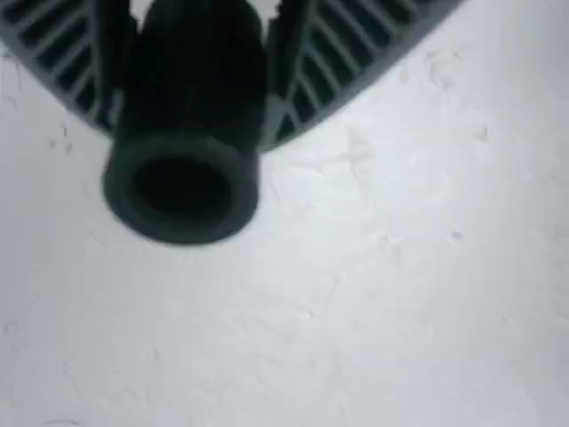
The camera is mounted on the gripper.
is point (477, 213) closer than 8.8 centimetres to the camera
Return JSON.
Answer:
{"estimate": false}
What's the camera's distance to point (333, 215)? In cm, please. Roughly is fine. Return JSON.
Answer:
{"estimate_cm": 25}
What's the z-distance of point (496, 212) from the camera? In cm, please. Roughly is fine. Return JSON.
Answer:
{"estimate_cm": 22}
